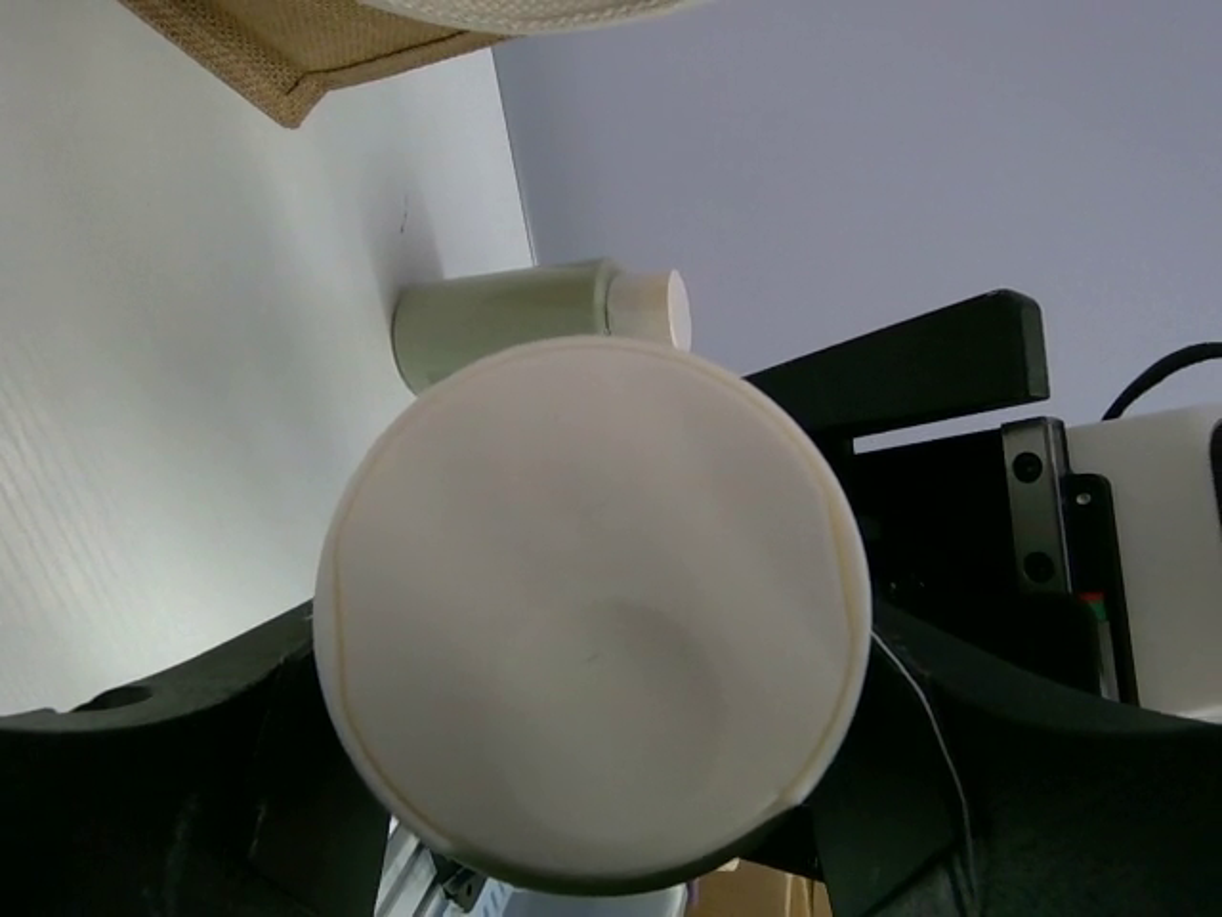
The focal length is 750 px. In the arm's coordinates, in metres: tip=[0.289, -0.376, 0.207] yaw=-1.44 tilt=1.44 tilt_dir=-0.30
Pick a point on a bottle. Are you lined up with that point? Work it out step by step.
Bottle: at (451, 323)
Going straight down, the gripper lands: left of the picture
Error right in the picture ≈ 0.183 m
Error up in the picture ≈ 0.155 m
Picture right, in the arm's axes = (cos(yaw), sin(yaw)) = (cos(-1.44), sin(-1.44)) = (0.130, -0.991)
Picture up, in the arm's axes = (-sin(yaw), cos(yaw)) = (0.991, 0.130)
Move = error right × picture right + error up × picture up = 0.183 × (0.130, -0.991) + 0.155 × (0.991, 0.130) = (0.177, -0.161) m
New position = tip + move = (0.289, -0.376) + (0.177, -0.161) = (0.466, -0.537) m
Length of the move = √(0.177² + (-0.161)²) = 0.239 m
Lined up (within 0.02 m)? 0.239 ≥ 0.02, so no
